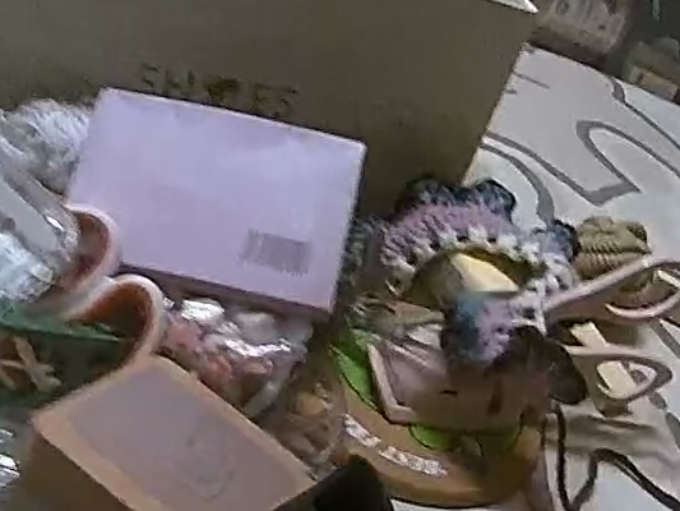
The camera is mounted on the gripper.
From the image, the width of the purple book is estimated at 0.094 meters.
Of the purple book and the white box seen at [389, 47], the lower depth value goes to the purple book.
